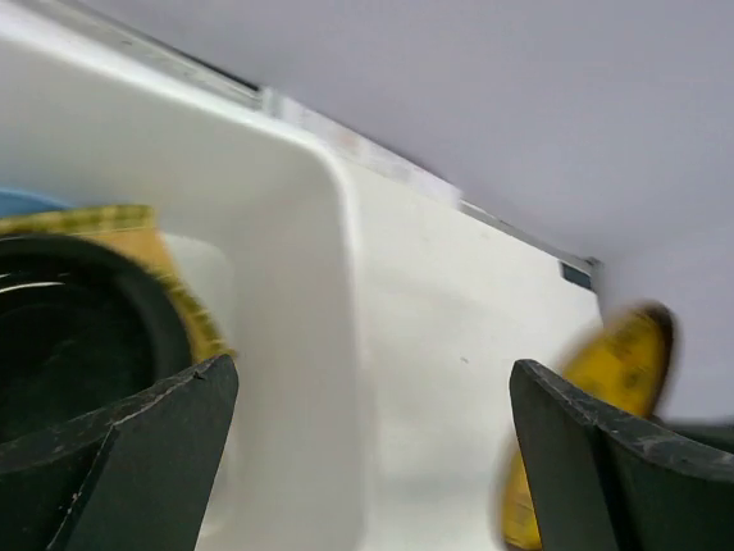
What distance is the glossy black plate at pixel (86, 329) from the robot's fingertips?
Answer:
It measures 0.231 m.
